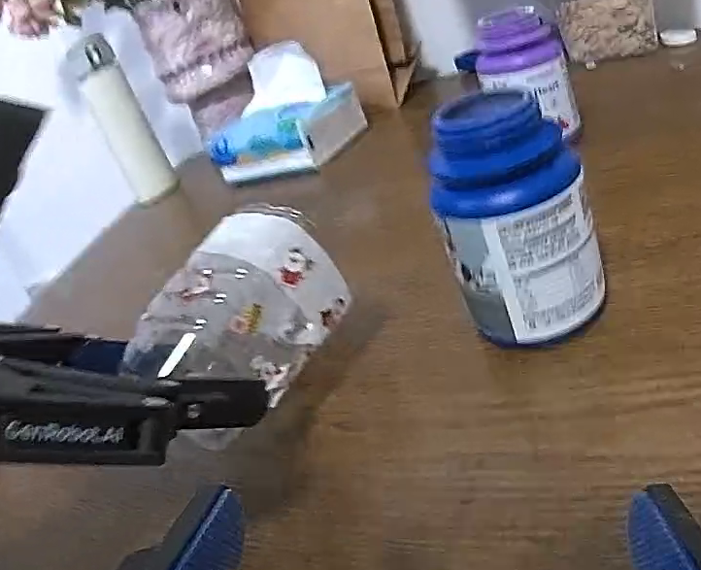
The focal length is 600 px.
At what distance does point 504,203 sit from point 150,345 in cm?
14.9

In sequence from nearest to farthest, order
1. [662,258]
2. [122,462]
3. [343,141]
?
1. [122,462]
2. [662,258]
3. [343,141]

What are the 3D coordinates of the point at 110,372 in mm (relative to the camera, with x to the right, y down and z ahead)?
(-107, 37, 247)

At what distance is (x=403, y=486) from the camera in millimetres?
213

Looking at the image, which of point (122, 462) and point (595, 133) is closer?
point (122, 462)

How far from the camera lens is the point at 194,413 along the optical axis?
0.652 feet

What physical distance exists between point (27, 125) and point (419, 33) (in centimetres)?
62.4

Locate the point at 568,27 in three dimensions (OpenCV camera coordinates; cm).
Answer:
(21.5, -27.0, 54.4)

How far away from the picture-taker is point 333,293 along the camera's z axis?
0.844 feet

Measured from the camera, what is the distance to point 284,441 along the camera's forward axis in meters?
0.262

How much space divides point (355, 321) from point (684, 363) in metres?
0.172

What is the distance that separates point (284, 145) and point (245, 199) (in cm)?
6.7

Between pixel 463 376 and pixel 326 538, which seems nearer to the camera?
pixel 326 538

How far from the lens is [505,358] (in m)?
0.247

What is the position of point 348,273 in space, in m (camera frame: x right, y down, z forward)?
(-0.002, -0.007, 0.367)

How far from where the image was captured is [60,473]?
1.047 feet

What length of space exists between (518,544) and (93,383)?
0.475ft

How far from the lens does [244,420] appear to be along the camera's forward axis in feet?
0.717

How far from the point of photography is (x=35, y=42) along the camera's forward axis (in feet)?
2.988

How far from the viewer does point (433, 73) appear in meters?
0.713

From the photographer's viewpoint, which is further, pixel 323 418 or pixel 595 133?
pixel 595 133

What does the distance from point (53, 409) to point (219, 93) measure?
651 mm

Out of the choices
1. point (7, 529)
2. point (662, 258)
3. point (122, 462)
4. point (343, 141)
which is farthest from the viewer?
point (343, 141)
